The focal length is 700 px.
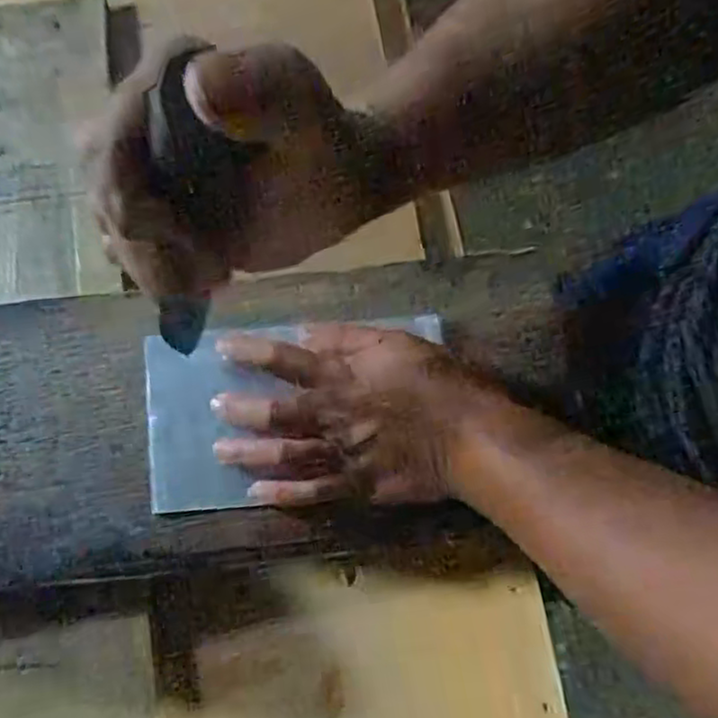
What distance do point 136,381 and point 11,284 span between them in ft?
0.41

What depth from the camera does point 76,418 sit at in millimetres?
415

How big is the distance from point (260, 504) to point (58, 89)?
0.33 meters

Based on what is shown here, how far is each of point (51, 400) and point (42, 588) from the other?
4.51 inches

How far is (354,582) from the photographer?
442 millimetres

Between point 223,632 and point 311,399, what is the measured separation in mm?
162

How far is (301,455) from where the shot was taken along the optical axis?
39.8 cm

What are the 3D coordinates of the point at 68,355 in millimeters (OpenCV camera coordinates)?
(-182, -2, 420)

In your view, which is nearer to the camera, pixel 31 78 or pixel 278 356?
pixel 278 356

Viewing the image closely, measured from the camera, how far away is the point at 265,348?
415 millimetres

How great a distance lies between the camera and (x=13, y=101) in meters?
0.49

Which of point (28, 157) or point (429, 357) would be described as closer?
point (429, 357)

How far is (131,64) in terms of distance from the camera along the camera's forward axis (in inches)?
20.60

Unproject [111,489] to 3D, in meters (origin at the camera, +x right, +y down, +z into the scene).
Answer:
(-0.151, 0.079, 0.407)

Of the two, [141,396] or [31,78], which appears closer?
[141,396]

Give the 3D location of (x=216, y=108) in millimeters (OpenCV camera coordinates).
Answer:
(-38, -65, 185)

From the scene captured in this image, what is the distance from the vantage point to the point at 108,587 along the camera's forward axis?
0.40m

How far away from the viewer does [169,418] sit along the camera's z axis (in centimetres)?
41.8

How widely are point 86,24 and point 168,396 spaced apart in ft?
0.97

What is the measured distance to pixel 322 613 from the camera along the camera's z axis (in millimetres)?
441

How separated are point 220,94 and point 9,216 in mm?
352
